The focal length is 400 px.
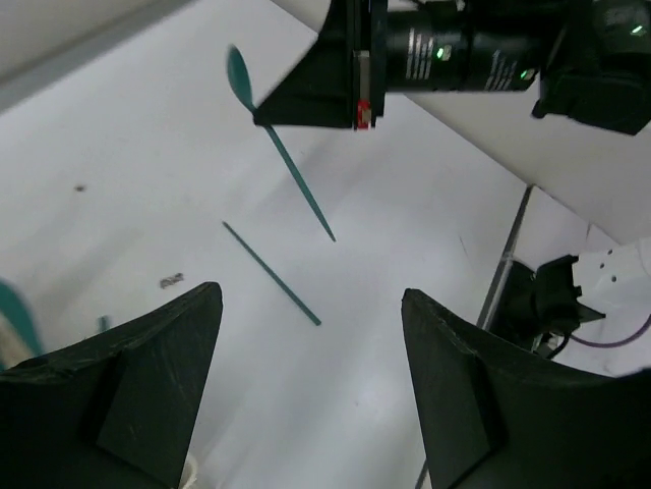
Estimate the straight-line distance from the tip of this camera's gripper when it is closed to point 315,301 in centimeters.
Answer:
39.4

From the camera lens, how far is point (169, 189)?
1.775ft

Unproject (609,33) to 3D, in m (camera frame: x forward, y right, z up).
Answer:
(0.245, 0.176, 0.133)

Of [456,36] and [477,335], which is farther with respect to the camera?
[456,36]

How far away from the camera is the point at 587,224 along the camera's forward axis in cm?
77.1

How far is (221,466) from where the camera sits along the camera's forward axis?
425 mm

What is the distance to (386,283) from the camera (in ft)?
1.92

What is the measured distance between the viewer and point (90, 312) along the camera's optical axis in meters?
0.45

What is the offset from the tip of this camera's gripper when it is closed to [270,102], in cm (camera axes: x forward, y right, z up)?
(15.9, -3.7, 12.9)

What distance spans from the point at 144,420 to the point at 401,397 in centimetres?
47.9

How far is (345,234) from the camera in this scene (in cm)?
59.8

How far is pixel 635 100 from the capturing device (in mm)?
250

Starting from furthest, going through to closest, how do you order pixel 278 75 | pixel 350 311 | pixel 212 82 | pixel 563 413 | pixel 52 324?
1. pixel 278 75
2. pixel 212 82
3. pixel 350 311
4. pixel 52 324
5. pixel 563 413

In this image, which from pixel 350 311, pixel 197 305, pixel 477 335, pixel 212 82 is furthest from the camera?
pixel 212 82

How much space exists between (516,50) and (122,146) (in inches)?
19.53

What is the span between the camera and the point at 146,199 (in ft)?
1.72

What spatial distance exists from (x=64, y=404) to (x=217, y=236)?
0.48 m

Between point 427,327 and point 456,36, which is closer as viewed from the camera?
point 427,327

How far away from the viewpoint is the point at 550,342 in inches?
23.41

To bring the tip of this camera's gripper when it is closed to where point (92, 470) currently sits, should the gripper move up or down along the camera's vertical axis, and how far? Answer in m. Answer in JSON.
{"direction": "down", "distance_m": 0.024}

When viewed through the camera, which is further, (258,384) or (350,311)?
(350,311)

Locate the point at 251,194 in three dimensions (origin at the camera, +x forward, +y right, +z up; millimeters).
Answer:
(578, -107, 78)

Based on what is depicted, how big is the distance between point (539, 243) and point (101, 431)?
0.77 meters

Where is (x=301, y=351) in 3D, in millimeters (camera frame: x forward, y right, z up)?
(504, -30, -131)

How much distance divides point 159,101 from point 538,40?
0.52 m

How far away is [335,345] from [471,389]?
456mm

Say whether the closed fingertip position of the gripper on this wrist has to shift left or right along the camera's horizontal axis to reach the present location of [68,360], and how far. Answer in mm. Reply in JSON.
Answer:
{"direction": "left", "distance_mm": 43}
